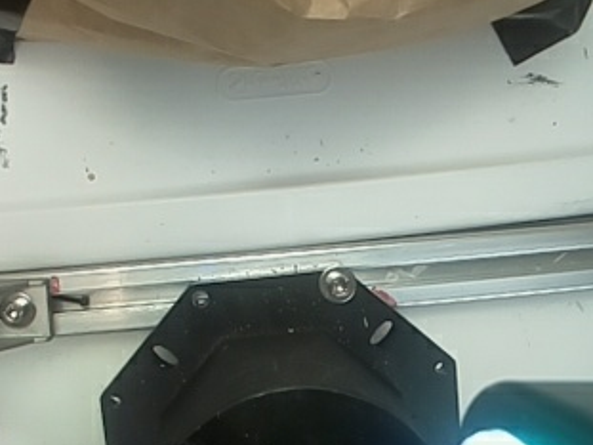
How far does the point at 2,249 lie from the point of view of this shot (millimeters)?
Answer:
Around 263 millimeters
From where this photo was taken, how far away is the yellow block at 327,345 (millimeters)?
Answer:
Can't see any yellow block
What is the distance between the point at 460,327 and the point at 382,272, measured point to point (millimeters)?
Answer:
Around 45 millimeters
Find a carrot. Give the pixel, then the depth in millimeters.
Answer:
Not visible
Quick one: depth of the aluminium rail at 420,270 (millimeters)?
Answer:
Around 292 millimeters
